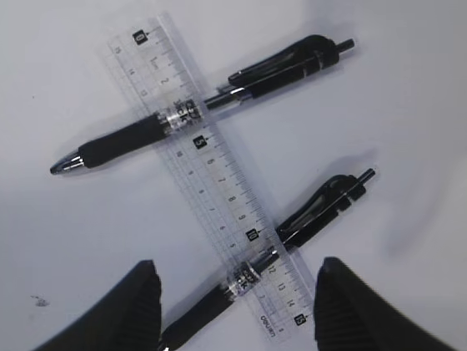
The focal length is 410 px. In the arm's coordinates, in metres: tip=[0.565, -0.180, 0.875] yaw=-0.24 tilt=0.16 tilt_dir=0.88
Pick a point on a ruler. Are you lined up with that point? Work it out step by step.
Ruler: at (213, 179)
Spot straight below the gripper: (222, 197)
Gap right in the picture ≈ -0.003 m
Gap up in the picture ≈ 0.009 m
Picture right, in the arm's axes = (cos(yaw), sin(yaw)) = (cos(-0.24), sin(-0.24)) = (0.971, -0.238)
Picture up, in the arm's axes = (-sin(yaw), cos(yaw)) = (0.238, 0.971)
Move = gap right * picture right + gap up * picture up = -0.003 * (0.971, -0.238) + 0.009 * (0.238, 0.971) = (-0.001, 0.009) m
New position = tip + move = (0.565, -0.180) + (-0.001, 0.009) = (0.564, -0.171) m
Length of the move = sqrt((-0.001)^2 + 0.009^2) = 0.009 m
Lined up (within 0.02 m)? 0.009 < 0.02, so yes
